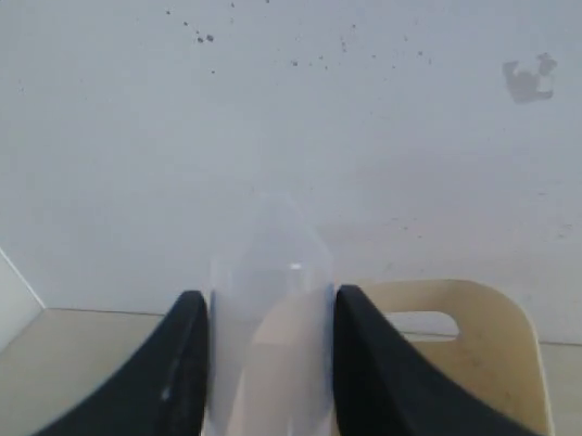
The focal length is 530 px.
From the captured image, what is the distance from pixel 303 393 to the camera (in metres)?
0.113

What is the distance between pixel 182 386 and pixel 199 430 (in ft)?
0.074

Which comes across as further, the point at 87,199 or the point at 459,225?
the point at 87,199

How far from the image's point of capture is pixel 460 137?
14.53 inches

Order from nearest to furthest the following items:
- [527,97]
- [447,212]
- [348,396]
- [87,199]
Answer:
[348,396]
[527,97]
[447,212]
[87,199]

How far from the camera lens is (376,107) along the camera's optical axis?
1.245ft

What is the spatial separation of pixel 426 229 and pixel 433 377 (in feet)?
1.163

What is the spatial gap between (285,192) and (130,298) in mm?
313

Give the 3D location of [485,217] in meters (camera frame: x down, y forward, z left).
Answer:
(-0.001, 0.401, -0.142)

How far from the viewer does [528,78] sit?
327mm

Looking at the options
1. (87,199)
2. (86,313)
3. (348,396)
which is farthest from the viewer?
(86,313)

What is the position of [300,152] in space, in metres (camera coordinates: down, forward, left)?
(-0.053, 0.429, -0.007)

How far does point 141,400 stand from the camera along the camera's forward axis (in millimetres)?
74

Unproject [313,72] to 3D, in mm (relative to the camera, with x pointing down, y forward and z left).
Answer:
(-105, 379, -16)

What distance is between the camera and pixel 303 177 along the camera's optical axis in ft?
1.456

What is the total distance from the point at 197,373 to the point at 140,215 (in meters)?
0.482

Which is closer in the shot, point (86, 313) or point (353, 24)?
point (353, 24)

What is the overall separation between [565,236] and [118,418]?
0.380 m

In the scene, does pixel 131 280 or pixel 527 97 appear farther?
pixel 131 280

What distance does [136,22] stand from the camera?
40.4 centimetres

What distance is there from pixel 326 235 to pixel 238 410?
369 mm

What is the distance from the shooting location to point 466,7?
1.031ft

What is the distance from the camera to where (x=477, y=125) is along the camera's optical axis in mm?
359
